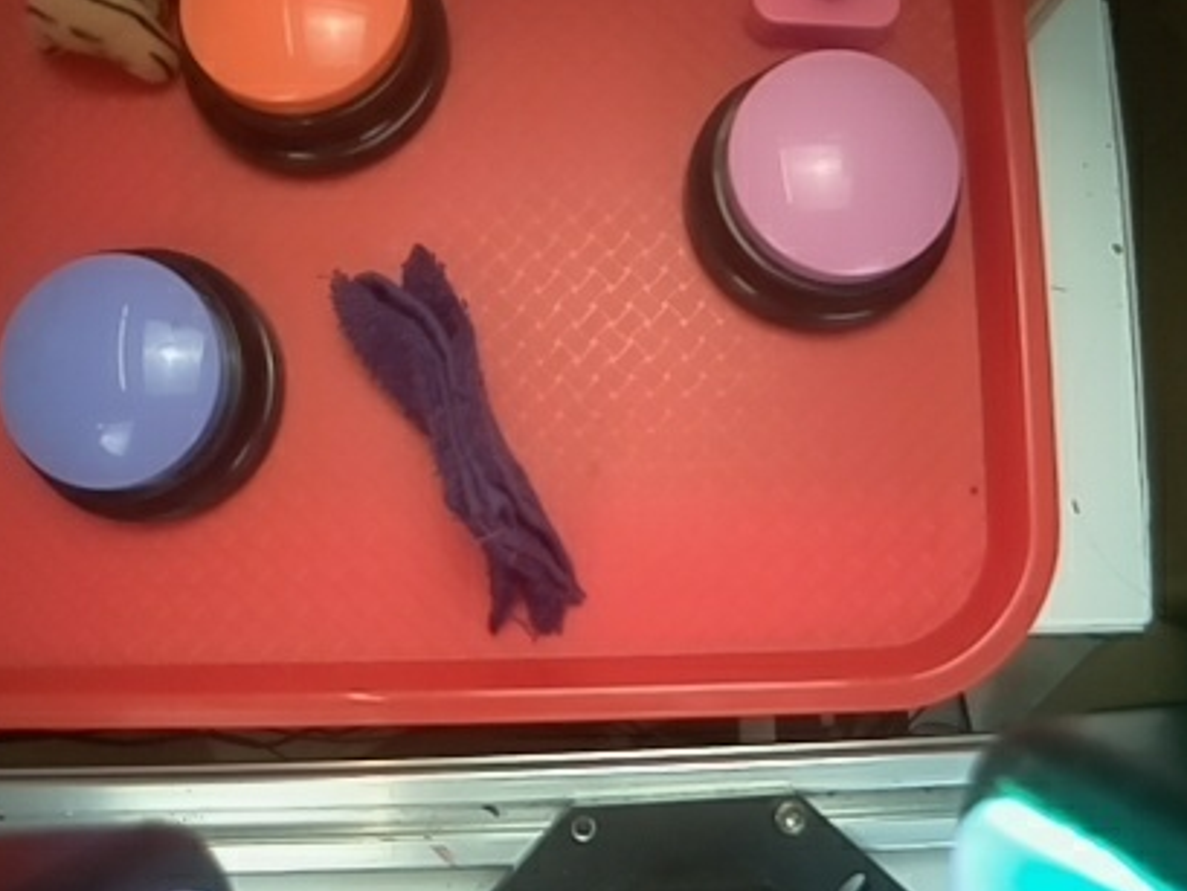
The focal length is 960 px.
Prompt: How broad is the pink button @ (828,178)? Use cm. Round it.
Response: 7

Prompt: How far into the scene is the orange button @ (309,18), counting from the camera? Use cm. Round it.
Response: 26

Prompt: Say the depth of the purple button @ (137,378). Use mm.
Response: 263

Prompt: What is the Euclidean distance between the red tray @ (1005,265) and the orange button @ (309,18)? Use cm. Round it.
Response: 22

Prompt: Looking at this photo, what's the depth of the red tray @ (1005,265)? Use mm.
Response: 291

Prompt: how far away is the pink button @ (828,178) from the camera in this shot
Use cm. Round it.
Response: 27

